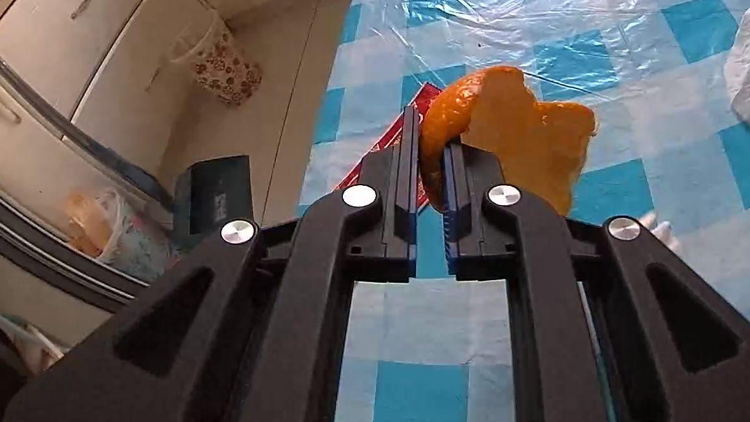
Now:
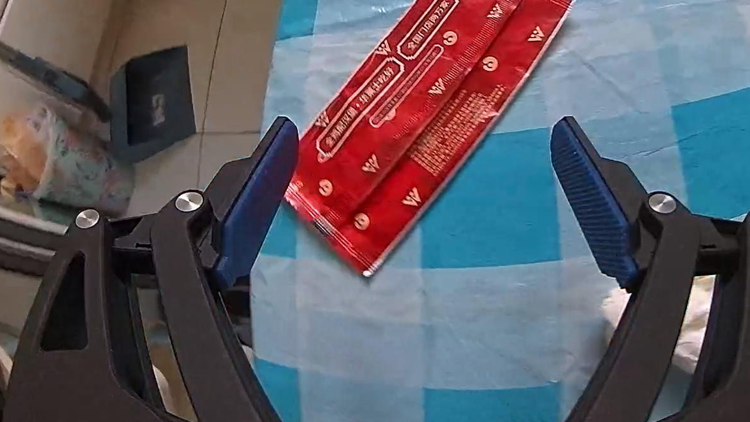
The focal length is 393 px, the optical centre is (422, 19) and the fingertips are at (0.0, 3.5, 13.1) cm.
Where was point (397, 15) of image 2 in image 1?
[386, 128]
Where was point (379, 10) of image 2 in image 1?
[375, 125]
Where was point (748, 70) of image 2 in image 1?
[628, 149]
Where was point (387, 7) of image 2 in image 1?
[380, 124]
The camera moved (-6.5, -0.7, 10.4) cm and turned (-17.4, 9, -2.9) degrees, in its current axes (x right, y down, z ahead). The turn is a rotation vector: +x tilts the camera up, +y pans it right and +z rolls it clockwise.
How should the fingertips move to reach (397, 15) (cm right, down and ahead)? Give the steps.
Match in image 1: (386, 128)
Lens distortion: small
With the camera's turn undone = (386, 128) rotated by (17.4, -9, 2.9) degrees = (322, 4)
Disparity in x = 322 - 397 = -75 px
Pixels from centre = 322 - 422 = -100 px
Depth = (focal length * move right - pixels from centre * move ahead) / disparity = (393 * (-6.5) - (-100) * 10.4) / (-75) = (-2554.5 - (-1040)) / (-75) = -1514.5 / (-75) = 20.2 cm
Right of the camera = (x - centre x) * depth / focal length = (397 - 422) * 20.2 / 393 = -1.3 cm
Down from the camera = (y - centre y) * depth / focal length = (15 - 19) * 20.2 / 393 = -0.2 cm
Offset = (right, down, depth) - fingertips = (-1.3, -0.2, 20.2) - (0.0, 3.5, 13.1) = (-1.3, -3.7, 7.1) cm
Is that point where the fingertips would close? no
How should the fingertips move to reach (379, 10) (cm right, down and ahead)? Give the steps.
Match in image 1: (375, 125)
Lens distortion: small
With the camera's turn undone = (375, 125) rotated by (17.4, -9, 2.9) degrees = (311, 0)
Disparity in x = 311 - 379 = -68 px
Pixels from centre = 311 - 422 = -111 px
Depth = (focal length * move right - pixels from centre * move ahead) / disparity = (393 * (-6.5) - (-111) * 10.4) / (-68) = (-2554.5 - (-1154.4)) / (-68) = -1400.1 / (-68) = 20.6 cm
Right of the camera = (x - centre x) * depth / focal length = (379 - 422) * 20.6 / 393 = -2.3 cm
Down from the camera = (y - centre y) * depth / focal length = (10 - 19) * 20.6 / 393 = -0.5 cm
Offset = (right, down, depth) - fingertips = (-2.3, -0.5, 20.6) - (0.0, 3.5, 13.1) = (-2.3, -4.0, 7.5) cm
Is that point where the fingertips would close? no
